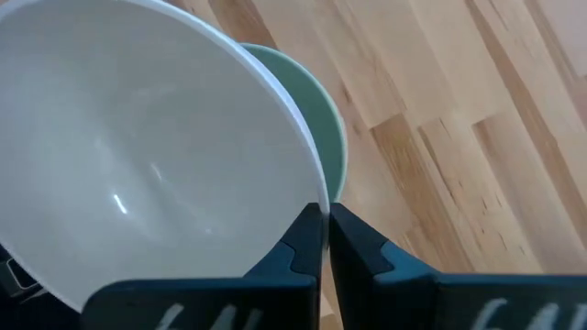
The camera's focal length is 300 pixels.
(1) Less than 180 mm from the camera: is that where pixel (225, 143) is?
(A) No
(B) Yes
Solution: (B)
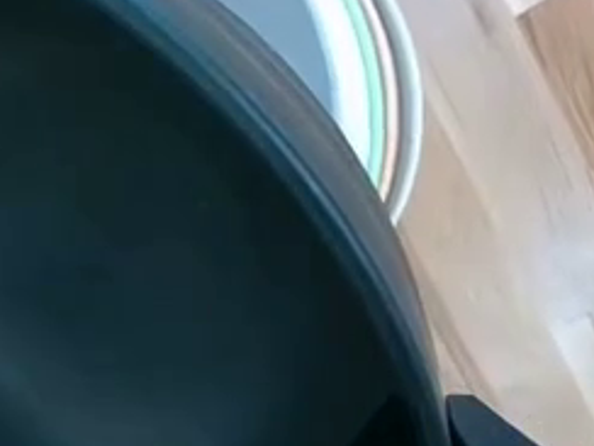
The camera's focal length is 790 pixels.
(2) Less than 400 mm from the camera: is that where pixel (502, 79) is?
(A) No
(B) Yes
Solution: (B)
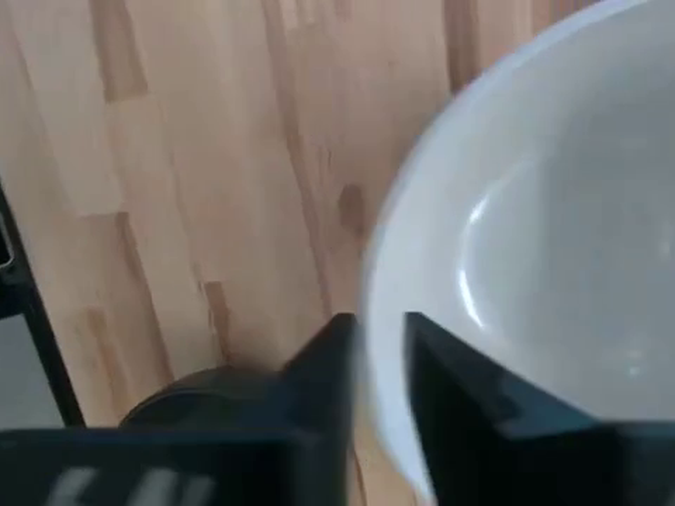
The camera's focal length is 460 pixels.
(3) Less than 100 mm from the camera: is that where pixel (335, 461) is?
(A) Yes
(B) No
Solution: (A)
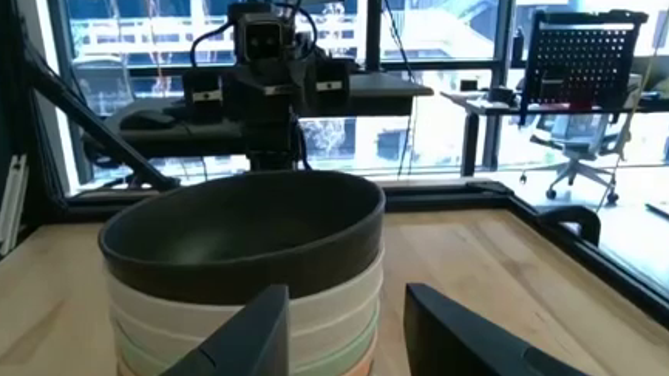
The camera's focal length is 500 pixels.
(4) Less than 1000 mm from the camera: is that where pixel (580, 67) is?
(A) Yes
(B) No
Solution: (B)
